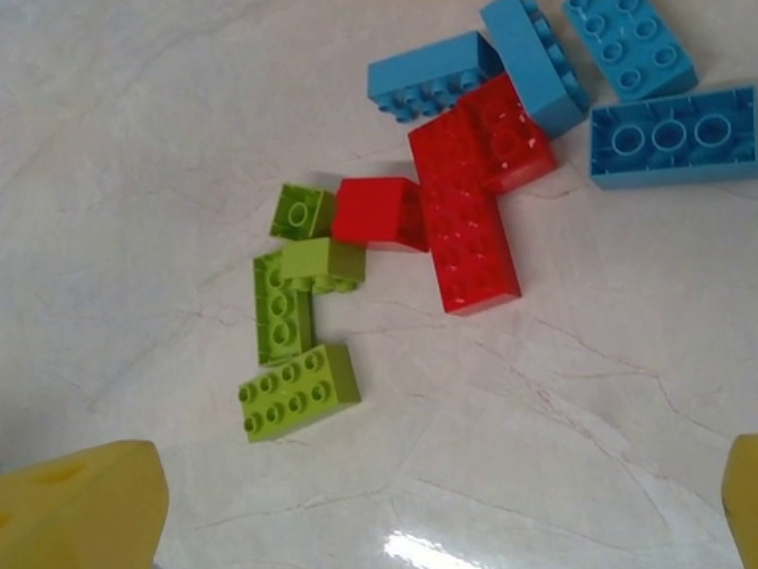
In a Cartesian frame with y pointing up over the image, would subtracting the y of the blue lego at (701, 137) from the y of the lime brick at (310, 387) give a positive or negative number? negative
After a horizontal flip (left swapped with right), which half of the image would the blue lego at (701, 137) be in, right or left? left
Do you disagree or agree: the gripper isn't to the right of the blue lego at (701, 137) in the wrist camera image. agree
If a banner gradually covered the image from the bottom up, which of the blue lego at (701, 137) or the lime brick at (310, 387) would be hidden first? the lime brick
